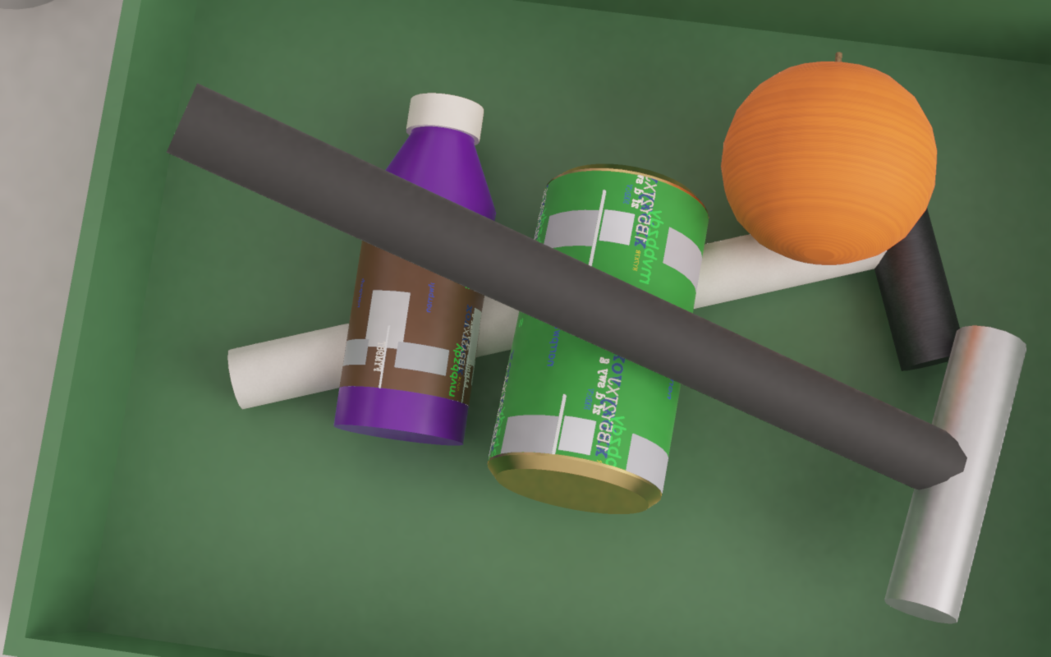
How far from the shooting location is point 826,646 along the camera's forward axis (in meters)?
0.609

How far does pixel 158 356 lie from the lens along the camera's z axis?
633 mm

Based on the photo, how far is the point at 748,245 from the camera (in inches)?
24.06

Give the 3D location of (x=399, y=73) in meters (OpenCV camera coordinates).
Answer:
(-0.054, -0.109, 0.651)

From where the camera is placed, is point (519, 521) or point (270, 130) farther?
point (519, 521)

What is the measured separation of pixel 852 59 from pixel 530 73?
0.137 m

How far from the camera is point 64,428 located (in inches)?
21.98

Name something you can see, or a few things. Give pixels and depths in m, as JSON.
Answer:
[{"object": "bottle", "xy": [415, 305], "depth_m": 0.582}, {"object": "hammer", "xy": [656, 335], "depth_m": 0.531}]

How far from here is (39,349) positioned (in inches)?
25.18

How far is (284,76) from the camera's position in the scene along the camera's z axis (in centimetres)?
65.2

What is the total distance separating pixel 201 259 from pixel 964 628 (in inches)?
13.62

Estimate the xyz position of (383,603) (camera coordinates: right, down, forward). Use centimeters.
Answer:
(-5.7, 11.1, 61.5)

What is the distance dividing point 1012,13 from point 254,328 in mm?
329

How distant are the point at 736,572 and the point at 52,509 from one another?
0.266 m

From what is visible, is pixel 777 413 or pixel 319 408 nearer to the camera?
pixel 777 413

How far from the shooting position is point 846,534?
616mm

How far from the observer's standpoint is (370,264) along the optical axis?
0.593 meters

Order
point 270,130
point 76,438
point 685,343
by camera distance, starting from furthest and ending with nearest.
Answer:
point 76,438 → point 685,343 → point 270,130
